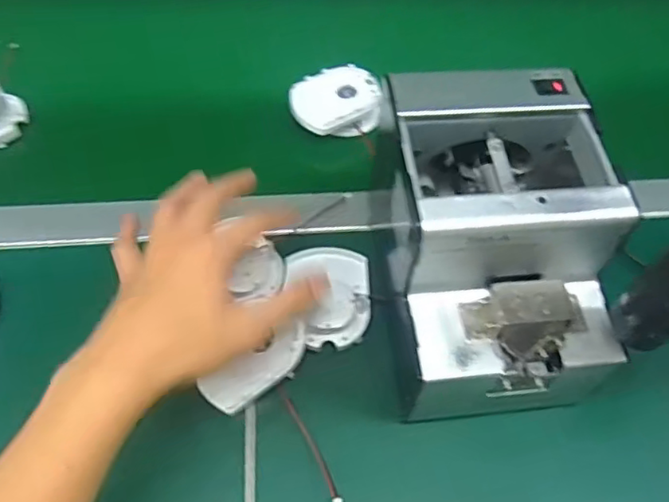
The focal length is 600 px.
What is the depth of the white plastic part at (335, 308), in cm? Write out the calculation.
Edges: (319, 247), (319, 350)
Actual span ≈ 7.4 cm
Apparent span = 350 - 247 = 103 px
Depth = focal length · actual span / apparent span = 600 · 7.4 / 103 = 43.1 cm
